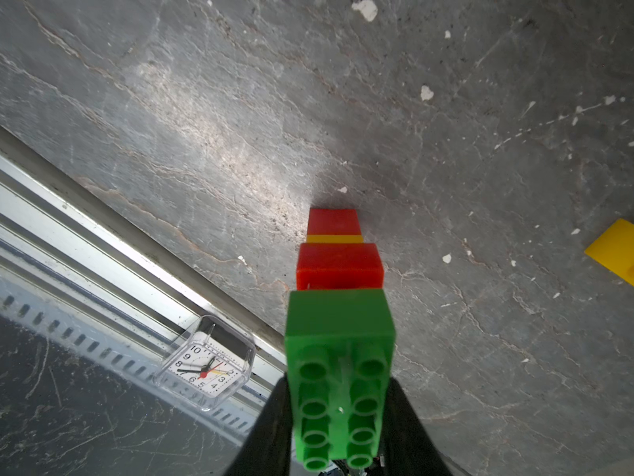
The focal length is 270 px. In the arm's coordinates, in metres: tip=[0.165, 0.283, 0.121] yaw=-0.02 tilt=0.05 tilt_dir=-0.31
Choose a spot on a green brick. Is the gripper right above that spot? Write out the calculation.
Green brick: at (339, 326)
Going straight down, the gripper lands at: (334, 237)
Gap right in the picture ≈ -0.001 m
Gap up in the picture ≈ 0.033 m, after correcting for the viewing angle (in raw pixels, the point is below the landing spot)
Picture right, in the arm's axes = (cos(yaw), sin(yaw)) = (cos(-0.02), sin(-0.02)) = (1.000, -0.020)
Picture up, in the arm's axes = (-sin(yaw), cos(yaw)) = (0.020, 1.000)
Move = gap right · picture right + gap up · picture up = -0.001 · (1.000, -0.020) + 0.033 · (0.020, 1.000) = (0.000, 0.033) m
New position = tip + move = (0.165, 0.283) + (0.000, 0.033) = (0.165, 0.316) m
Distance to move = √(0.000² + 0.033²) = 0.033 m
Lined up (within 0.02 m)? 0.033 ≥ 0.02, so no
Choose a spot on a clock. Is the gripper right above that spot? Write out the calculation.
Clock: at (205, 371)
Going straight down, the gripper lands at: (334, 237)
Gap right in the picture ≈ -0.107 m
Gap up in the picture ≈ -0.100 m
Picture right, in the arm's axes = (cos(yaw), sin(yaw)) = (cos(-0.02), sin(-0.02)) = (1.000, -0.020)
Picture up, in the arm's axes = (-sin(yaw), cos(yaw)) = (0.020, 1.000)
Move = gap right · picture right + gap up · picture up = -0.107 · (1.000, -0.020) + (-0.100) · (0.020, 1.000) = (-0.109, -0.098) m
New position = tip + move = (0.165, 0.283) + (-0.109, -0.098) = (0.056, 0.185) m
Distance to move = √((-0.109)² + (-0.098)²) = 0.147 m
Lined up (within 0.02 m)? 0.147 ≥ 0.02, so no
